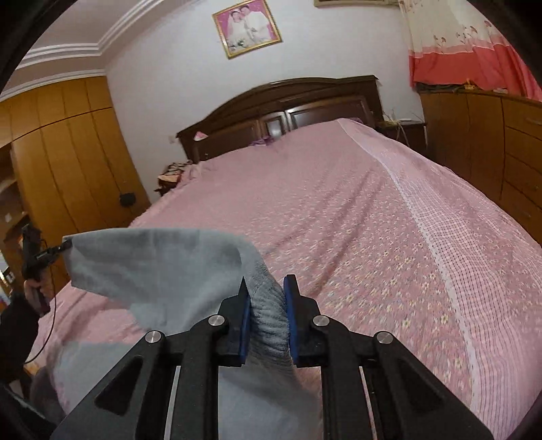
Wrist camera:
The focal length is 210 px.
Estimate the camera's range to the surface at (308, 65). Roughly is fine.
Somewhere near 141 centimeters.

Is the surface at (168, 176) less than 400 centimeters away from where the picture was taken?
yes

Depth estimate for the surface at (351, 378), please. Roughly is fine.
Close to 5 centimeters.

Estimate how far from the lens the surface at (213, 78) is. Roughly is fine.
Its depth is about 156 centimeters.

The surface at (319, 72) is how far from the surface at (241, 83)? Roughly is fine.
Estimated: 70 centimeters.

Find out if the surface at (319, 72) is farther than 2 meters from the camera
no

